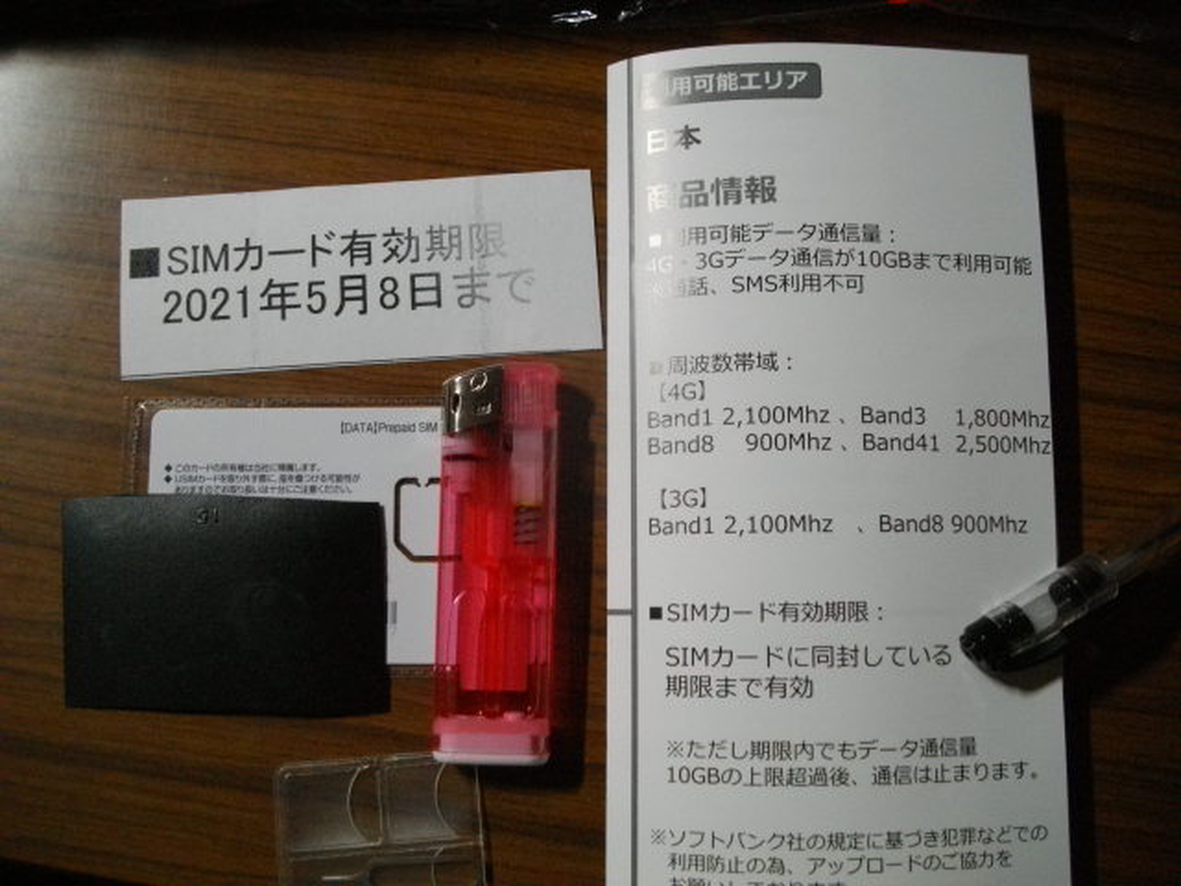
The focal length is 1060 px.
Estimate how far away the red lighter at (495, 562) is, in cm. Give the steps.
Edges: (500, 365), (492, 765)
Physical size ~ 8.2 cm
Apparent size = sqrt((500 - 492)**2 + (765 - 365)**2) = 400 px
Distance from the camera = focal length * physical size / apparent size = 1060 * 8.2 / 400 = 21.7 cm
